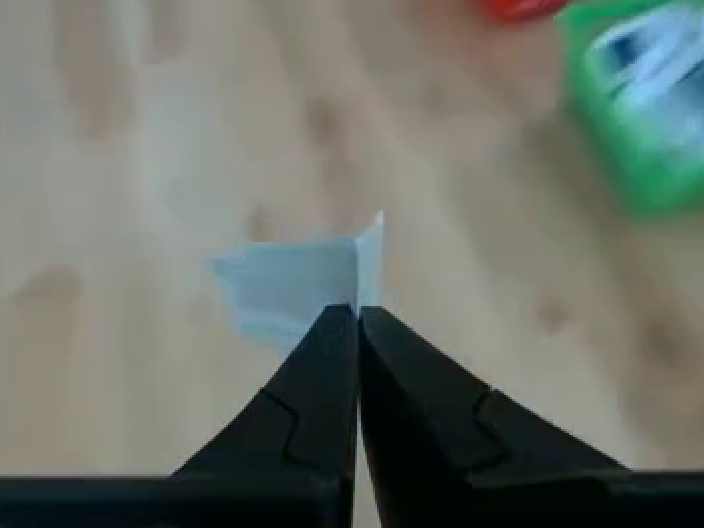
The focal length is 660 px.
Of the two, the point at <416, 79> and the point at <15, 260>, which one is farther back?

point at <416, 79>

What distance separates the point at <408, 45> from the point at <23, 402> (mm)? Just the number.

293

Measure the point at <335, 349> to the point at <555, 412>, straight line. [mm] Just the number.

226

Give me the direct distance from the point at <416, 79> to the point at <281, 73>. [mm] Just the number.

82

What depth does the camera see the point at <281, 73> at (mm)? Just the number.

394

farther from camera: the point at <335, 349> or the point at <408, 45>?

point at <408, 45>

